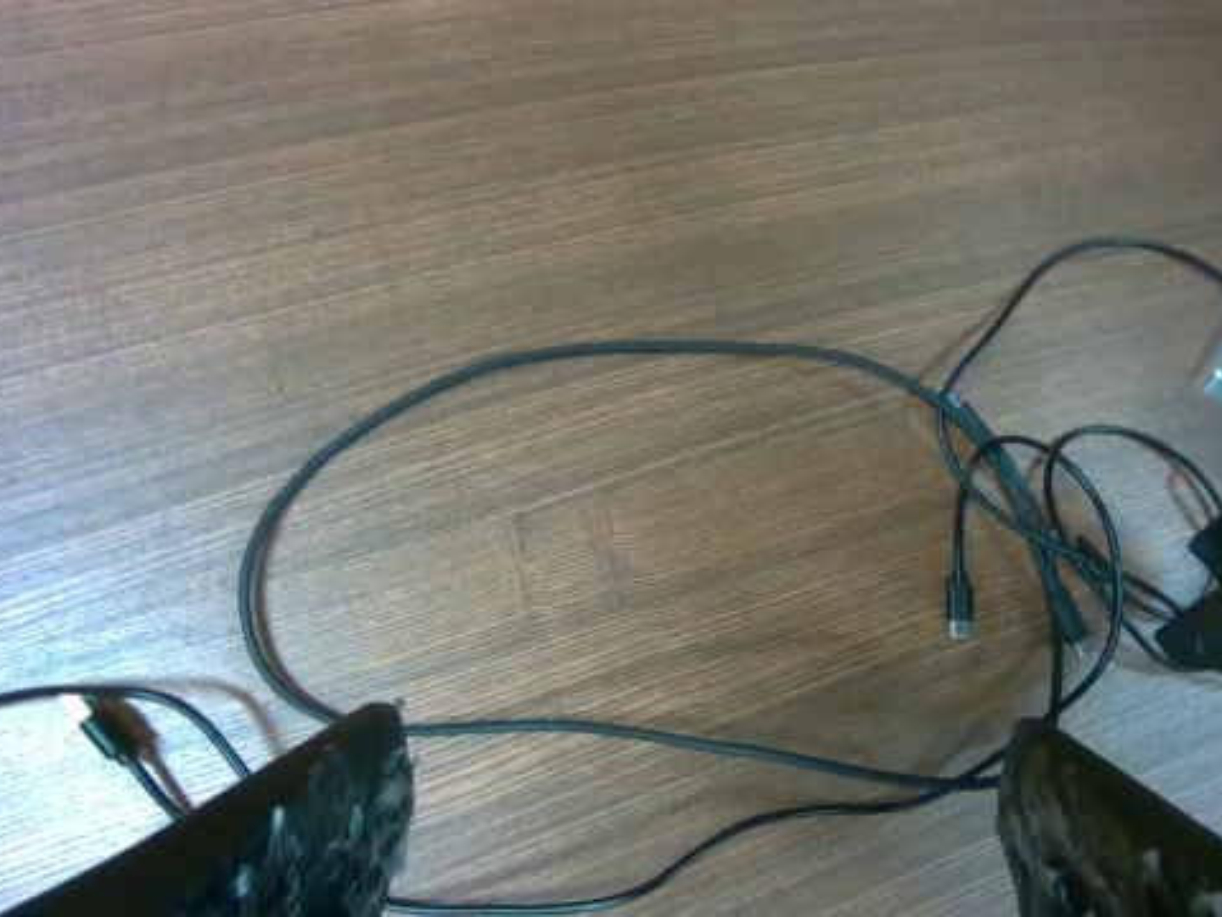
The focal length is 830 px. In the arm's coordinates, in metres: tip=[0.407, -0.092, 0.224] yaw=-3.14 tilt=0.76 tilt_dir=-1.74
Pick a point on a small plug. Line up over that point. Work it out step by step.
Small plug: at (961, 597)
Going straight down, the gripper lands at: (614, 723)
Error right in the image: about 0.147 m
Error up in the image: about 0.052 m
Image right, in the arm's axes = (cos(yaw), sin(yaw)) = (cos(-3.14), sin(-3.14)) = (-1.000, -0.002)
Image up, in the arm's axes = (-sin(yaw), cos(yaw)) = (0.002, -1.000)
Move = error right * image right + error up * image up = 0.147 * (-1.000, -0.002) + 0.052 * (0.002, -1.000) = (-0.147, -0.052) m
Goal = tip + move = (0.407, -0.092) + (-0.147, -0.052) = (0.260, -0.144) m
Distance to move = sqrt((-0.147)^2 + (-0.052)^2) = 0.156 m
Lined up before moving (within 0.02 m)? 0.156 >= 0.02, so no
